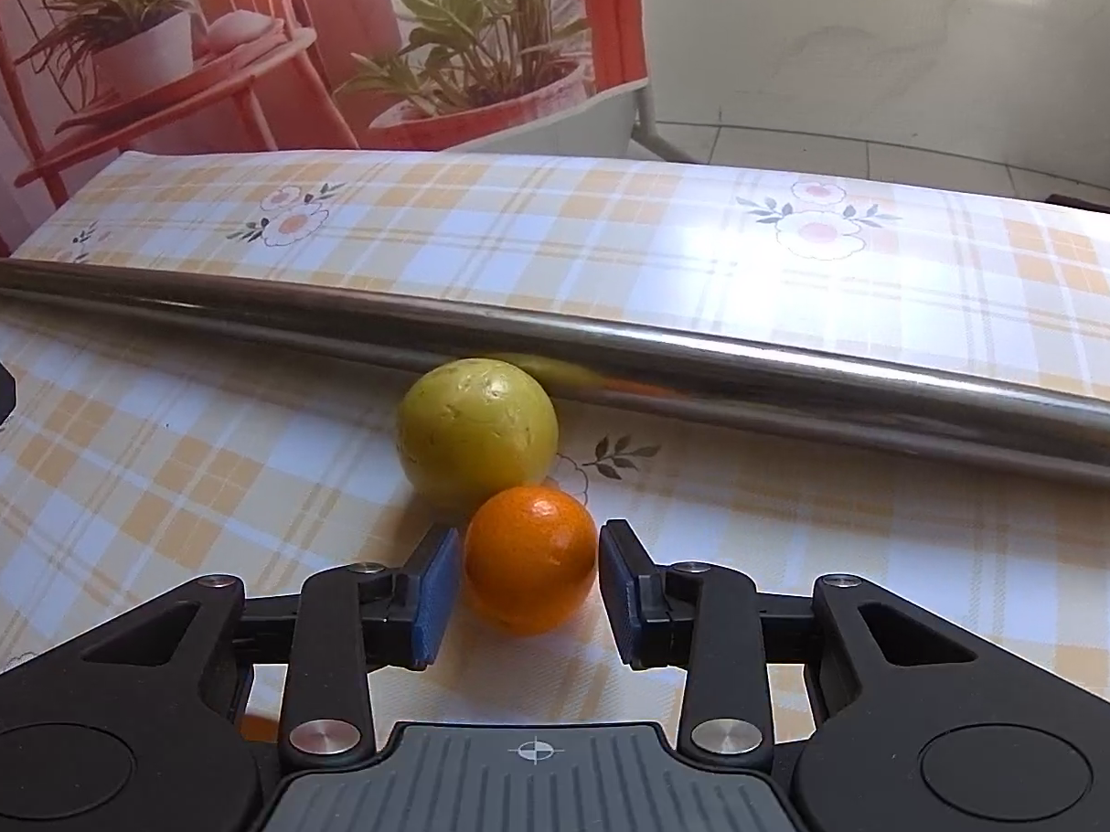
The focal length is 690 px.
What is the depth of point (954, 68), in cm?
94.8
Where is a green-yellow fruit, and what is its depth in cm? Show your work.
Position in the image: (474, 429)
Endpoints: (401, 461), (547, 398)
Apparent size = sqrt((547 - 401)^2 + (461 - 398)^2) = 159 px
Physical size: about 4.6 cm
Distance = focal length * physical size / apparent size = 690 * 4.6 / 159 = 20.0 cm
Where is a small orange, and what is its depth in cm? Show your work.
Position in the image: (530, 552)
Endpoints: (530, 485), (530, 634)
Apparent size = 634 - 485 = 149 px
Physical size: about 3.7 cm
Distance = focal length * physical size / apparent size = 690 * 3.7 / 149 = 17.1 cm
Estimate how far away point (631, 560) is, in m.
0.111
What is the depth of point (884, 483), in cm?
18.1
